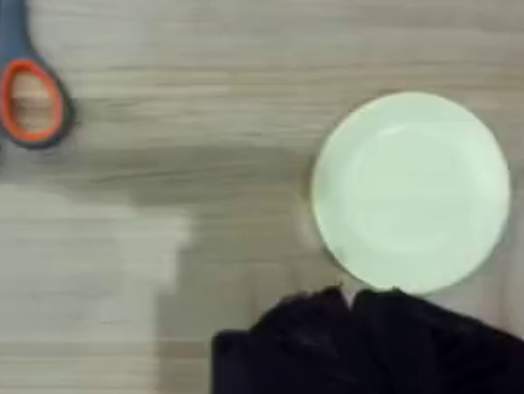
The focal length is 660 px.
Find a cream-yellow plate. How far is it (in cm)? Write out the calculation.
Location: (412, 192)
Opposite edges: (309, 193), (512, 193)
Span in the image = 512 - 309 = 203 px
Actual span ~ 11.8 cm
Depth = focal length * actual span / span in the image = 660 * 11.8 / 203 = 38.4 cm
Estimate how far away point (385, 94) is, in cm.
38.3
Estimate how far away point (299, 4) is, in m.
0.378
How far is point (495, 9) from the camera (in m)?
0.386
